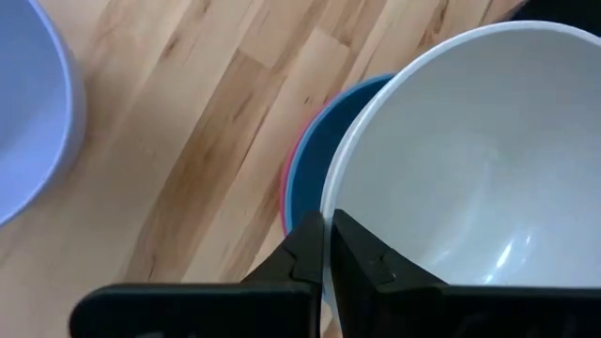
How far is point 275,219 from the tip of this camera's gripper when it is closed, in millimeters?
148

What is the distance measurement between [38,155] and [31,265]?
7.8 centimetres

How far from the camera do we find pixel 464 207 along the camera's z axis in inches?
6.06

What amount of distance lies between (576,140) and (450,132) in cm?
5.7

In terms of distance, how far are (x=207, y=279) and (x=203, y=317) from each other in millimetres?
225

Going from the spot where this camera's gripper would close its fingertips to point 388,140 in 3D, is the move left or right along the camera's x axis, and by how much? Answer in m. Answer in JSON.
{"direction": "right", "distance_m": 0.026}

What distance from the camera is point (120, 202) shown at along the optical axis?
0.22 m

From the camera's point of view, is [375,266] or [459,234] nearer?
[375,266]

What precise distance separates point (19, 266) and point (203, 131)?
0.15 metres

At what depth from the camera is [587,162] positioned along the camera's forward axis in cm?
13.9

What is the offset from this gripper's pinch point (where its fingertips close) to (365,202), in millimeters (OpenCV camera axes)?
(18, -6, 24)

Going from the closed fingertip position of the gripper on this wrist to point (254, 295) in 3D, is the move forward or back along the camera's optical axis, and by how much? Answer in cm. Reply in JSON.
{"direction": "back", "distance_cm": 7.5}

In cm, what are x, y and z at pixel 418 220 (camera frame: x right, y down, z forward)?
(5.7, 2.4, 14.9)

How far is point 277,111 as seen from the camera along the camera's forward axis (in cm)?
24.7

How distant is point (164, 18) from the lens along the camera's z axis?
219 mm

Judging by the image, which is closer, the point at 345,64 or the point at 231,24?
the point at 231,24

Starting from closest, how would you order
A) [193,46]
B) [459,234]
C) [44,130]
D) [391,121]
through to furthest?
[391,121], [459,234], [44,130], [193,46]

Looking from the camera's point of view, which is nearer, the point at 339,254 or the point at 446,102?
the point at 339,254

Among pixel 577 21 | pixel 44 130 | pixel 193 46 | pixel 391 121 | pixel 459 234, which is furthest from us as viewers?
pixel 577 21

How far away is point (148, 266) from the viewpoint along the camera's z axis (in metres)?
0.23

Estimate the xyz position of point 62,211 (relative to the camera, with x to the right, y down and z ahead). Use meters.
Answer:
(-0.167, 0.028, 0.210)

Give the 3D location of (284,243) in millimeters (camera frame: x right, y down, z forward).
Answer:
(-5, 18, 78)

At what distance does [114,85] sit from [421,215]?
218mm

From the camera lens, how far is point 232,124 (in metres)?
0.24

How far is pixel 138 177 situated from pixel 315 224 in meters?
0.18

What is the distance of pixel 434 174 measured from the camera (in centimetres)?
14.6

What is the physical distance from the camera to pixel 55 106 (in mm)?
195
